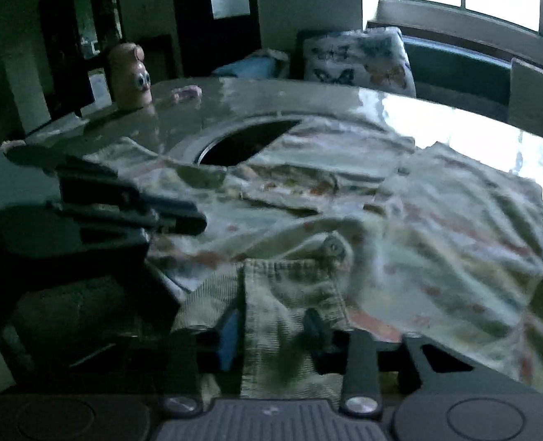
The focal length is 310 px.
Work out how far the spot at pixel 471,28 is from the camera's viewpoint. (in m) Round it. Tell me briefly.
1.6 metres.
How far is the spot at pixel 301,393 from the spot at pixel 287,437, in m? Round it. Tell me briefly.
approx 0.1 metres
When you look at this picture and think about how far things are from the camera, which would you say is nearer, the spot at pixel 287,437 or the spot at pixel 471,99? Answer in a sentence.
The spot at pixel 287,437 is in front.
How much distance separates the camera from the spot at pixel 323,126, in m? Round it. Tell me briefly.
About 0.4 metres.
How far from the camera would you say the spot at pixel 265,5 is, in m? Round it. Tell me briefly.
Maybe 1.8 metres.
